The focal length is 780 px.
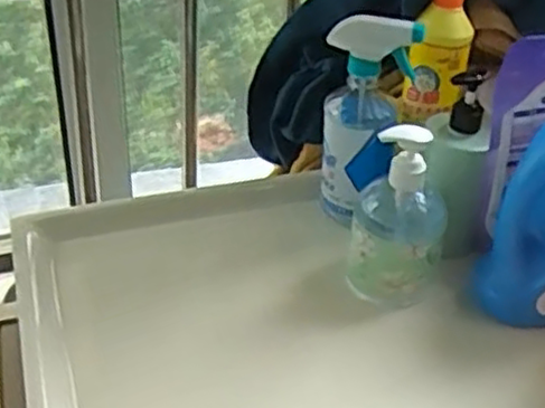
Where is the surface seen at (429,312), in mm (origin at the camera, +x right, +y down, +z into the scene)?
(147, 102, 718)

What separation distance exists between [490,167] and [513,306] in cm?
13.4

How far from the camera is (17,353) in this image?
32.64 inches

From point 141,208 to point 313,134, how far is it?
0.217 m

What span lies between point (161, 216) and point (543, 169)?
39.8cm

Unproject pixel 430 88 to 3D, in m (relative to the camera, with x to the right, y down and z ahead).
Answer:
(0.158, -0.116, 0.768)

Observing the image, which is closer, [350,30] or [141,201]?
[350,30]

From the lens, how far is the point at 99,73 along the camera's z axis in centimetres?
111.7

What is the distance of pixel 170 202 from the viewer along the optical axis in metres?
0.843

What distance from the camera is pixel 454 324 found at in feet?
2.333

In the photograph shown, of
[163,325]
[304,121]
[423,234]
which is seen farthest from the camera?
[304,121]

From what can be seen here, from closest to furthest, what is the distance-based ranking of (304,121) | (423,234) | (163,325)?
(423,234), (163,325), (304,121)

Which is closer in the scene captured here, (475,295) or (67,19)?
(475,295)

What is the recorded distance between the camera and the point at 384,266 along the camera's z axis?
2.318 ft

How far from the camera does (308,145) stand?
3.081 ft

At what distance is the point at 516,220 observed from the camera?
663 mm

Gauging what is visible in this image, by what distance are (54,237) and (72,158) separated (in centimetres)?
42.2

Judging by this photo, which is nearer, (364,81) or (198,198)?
(364,81)

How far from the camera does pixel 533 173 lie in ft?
2.091

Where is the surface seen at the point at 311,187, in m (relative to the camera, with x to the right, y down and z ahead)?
(0.045, -0.019, 0.878)

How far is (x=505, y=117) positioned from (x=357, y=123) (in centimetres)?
15.2

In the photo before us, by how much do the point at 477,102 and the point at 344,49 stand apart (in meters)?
0.136

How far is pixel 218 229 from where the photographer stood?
84.5 centimetres
